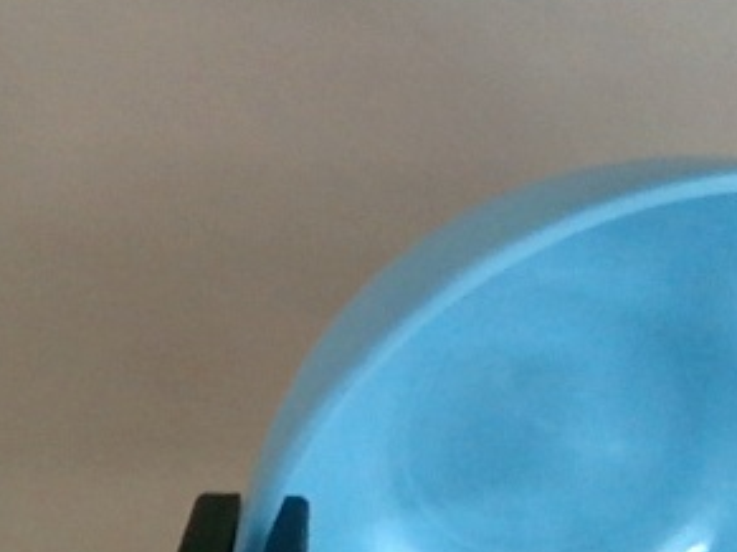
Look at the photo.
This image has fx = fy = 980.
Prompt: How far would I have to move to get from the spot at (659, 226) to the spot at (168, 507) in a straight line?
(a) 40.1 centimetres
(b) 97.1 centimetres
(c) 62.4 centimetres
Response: (a)

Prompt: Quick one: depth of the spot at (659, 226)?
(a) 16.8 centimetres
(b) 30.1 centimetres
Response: (a)

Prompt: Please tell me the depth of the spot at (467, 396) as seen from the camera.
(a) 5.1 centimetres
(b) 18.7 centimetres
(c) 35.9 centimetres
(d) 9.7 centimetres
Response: (b)

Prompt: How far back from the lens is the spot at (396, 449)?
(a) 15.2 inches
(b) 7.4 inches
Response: (b)

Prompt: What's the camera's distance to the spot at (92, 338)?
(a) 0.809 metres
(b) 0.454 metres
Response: (b)

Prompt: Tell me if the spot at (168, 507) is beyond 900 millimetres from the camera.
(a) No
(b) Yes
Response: (a)

